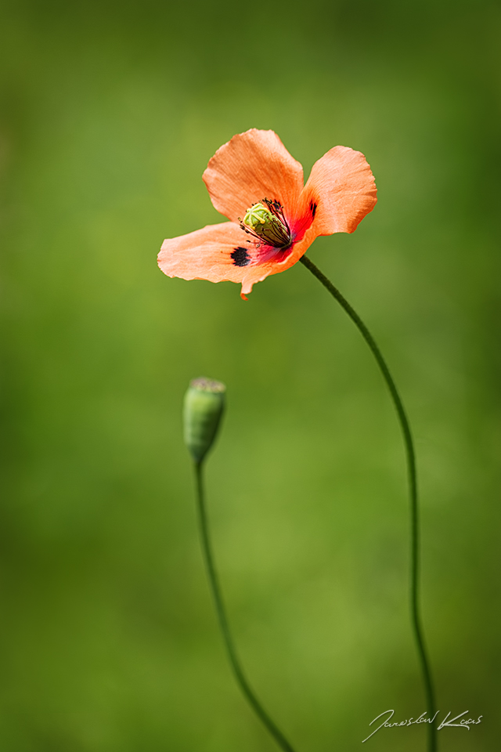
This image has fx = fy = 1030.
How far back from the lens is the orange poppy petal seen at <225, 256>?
Roughly 19.9cm.
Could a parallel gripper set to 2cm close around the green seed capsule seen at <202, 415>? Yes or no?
yes
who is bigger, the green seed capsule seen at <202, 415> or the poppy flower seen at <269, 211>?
The poppy flower is bigger.
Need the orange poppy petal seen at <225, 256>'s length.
Around 2.7cm long.
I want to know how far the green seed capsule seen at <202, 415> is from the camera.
The green seed capsule seen at <202, 415> sits about 21.7cm away.
